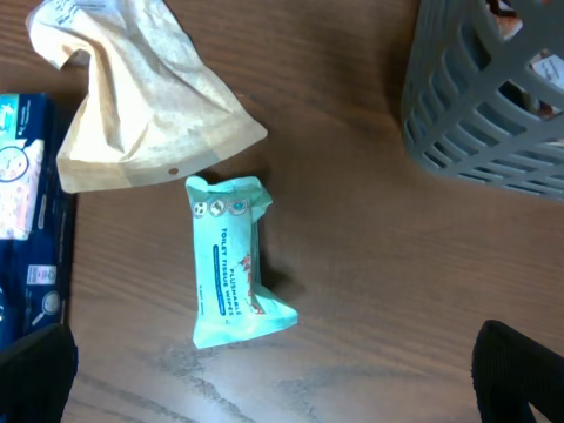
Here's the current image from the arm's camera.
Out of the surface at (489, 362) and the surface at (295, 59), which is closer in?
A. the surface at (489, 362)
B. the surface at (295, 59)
A.
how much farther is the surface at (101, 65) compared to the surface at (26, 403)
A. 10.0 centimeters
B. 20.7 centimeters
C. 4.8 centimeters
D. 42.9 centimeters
B.
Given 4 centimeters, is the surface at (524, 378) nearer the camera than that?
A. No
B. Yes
A.
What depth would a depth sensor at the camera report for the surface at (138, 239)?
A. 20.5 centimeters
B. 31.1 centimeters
B.
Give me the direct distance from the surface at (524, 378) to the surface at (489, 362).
1.2 centimeters
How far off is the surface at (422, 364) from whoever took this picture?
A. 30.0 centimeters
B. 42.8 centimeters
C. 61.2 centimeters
A.
